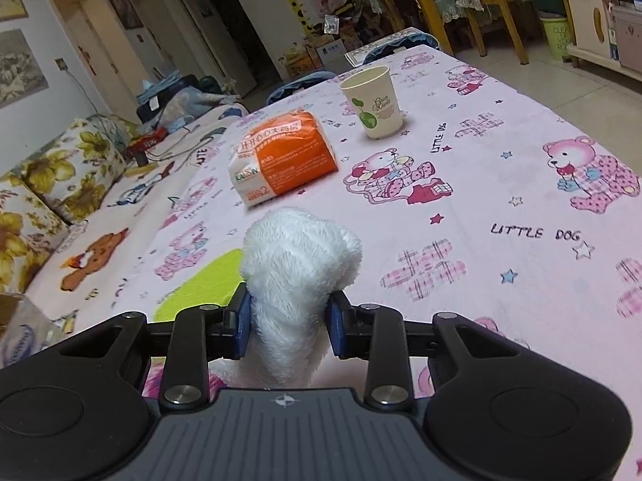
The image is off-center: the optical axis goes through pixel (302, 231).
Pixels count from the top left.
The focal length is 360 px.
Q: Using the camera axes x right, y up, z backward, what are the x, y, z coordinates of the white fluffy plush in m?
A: (-0.002, -0.023, -0.107)
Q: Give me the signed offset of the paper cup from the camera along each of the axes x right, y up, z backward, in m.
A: (0.082, 0.122, -0.345)
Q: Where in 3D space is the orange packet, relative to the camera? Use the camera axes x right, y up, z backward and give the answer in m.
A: (-0.003, 0.056, -0.347)
